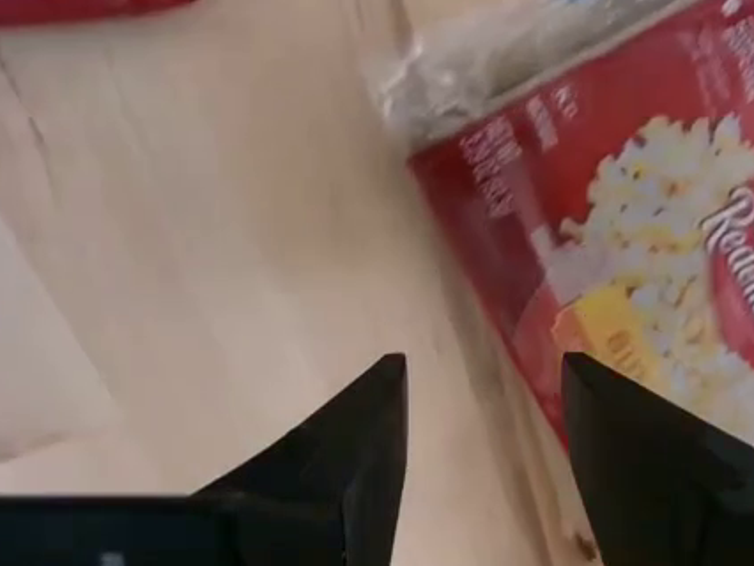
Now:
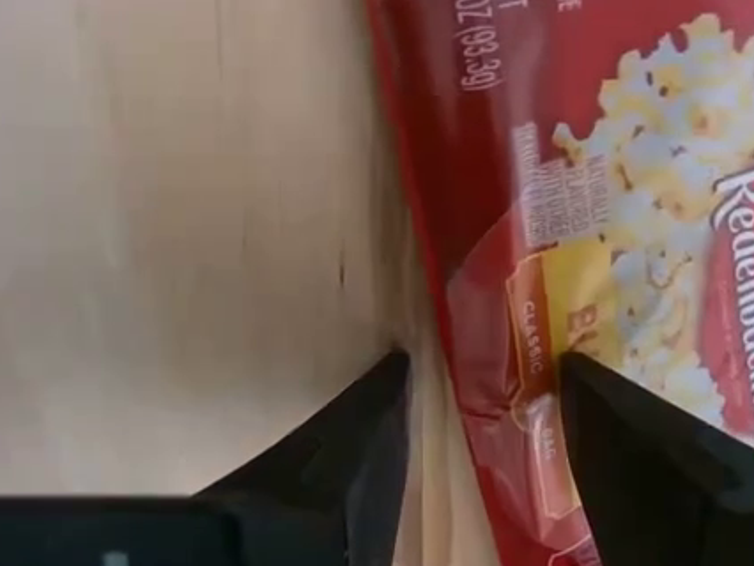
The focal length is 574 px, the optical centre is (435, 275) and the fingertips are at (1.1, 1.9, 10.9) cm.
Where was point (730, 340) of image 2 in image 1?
[750, 328]
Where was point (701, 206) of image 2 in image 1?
[692, 241]
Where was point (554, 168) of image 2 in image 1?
[567, 248]
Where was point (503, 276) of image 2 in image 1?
[549, 327]
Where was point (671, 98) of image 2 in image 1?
[644, 178]
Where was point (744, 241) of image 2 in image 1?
[739, 255]
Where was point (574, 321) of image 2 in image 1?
[613, 343]
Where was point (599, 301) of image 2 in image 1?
[627, 326]
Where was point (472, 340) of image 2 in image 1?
[542, 374]
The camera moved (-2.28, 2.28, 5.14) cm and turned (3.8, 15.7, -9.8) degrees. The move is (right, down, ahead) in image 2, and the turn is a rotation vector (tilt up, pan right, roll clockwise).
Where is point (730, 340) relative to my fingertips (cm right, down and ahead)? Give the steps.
Match in image 1: (750, 328)
Lens distortion: small
Corrected for the turn = (750, 328) rotated by (-3.8, -15.7, 9.8) degrees = (556, 395)
Disparity in x = 556 − 730 = -174 px
Pixels from centre = 556 − 435 = 121 px
Depth = (focal length × move right − pixels from centre × move ahead) ÷ disparity = (574 × (-2.28) − 121 × 5.14) ÷ (-174) = (-1308.72 − 621.94) ÷ (-174) = -1930.66 ÷ (-174) = 11.1 cm
Right of the camera = (x − centre x) × depth ÷ focal length = (730 − 435) × 11.1 ÷ 574 = 5.7 cm
Down from the camera = (y − centre y) × depth ÷ focal length = (340 − 275) × 11.1 ÷ 574 = 1.3 cm
Offset = (right, down, depth) − fingertips = (5.7, 1.3, 11.1) − (1.1, 1.9, 10.9) = (4.6, -0.6, 0.2) cm
Between the fingers? maybe
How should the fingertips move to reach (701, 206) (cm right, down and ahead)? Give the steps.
Match in image 1: (692, 241)
Lens distortion: small
Corrected for the turn = (692, 241) rotated by (-3.8, -15.7, 9.8) degrees = (519, 308)
Disparity in x = 519 − 701 = -182 px
Pixels from centre = 519 − 435 = 84 px
Depth = (focal length × move right − pixels from centre × move ahead) ÷ disparity = (574 × (-2.28) − 84 × 5.14) ÷ (-182) = (-1308.72 − 431.76) ÷ (-182) = -1740.48 ÷ (-182) = 9.6 cm
Right of the camera = (x − centre x) × depth ÷ focal length = (701 − 435) × 9.6 ÷ 574 = 4.4 cm
Down from the camera = (y − centre y) × depth ÷ focal length = (206 − 275) × 9.6 ÷ 574 = -1.2 cm
Offset = (right, down, depth) − fingertips = (4.4, -1.2, 9.6) − (1.1, 1.9, 10.9) = (3.3, -3.1, -1.3) cm
Between the fingers? no
